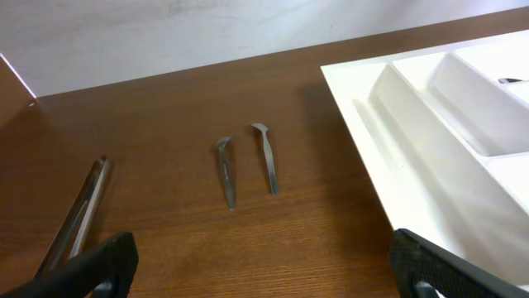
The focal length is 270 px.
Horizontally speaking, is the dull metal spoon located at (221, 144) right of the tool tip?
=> no
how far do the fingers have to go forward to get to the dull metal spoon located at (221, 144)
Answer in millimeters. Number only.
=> 268
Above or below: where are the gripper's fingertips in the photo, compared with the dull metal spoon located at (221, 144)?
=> below
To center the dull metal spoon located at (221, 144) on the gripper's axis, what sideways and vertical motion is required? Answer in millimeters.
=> left: 62 / down: 86
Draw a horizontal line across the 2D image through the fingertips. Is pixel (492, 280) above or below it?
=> below
